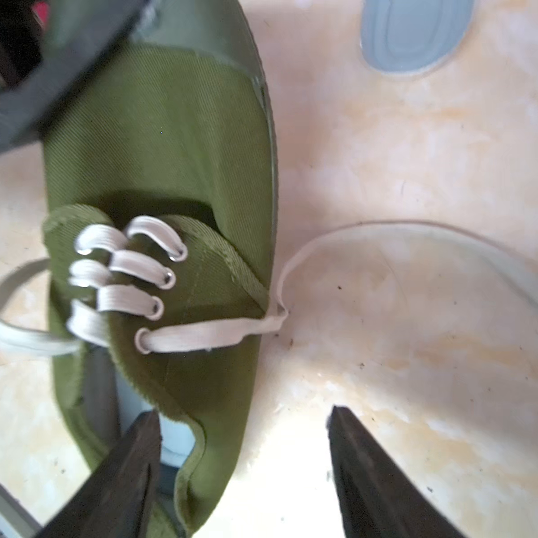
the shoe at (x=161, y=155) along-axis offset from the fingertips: 0.080m
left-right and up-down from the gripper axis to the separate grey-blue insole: right: 0.113m, up: 0.127m
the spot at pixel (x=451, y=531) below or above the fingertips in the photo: below
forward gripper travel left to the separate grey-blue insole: 0.183m
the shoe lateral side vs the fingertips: left
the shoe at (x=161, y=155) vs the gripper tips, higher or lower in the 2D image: higher
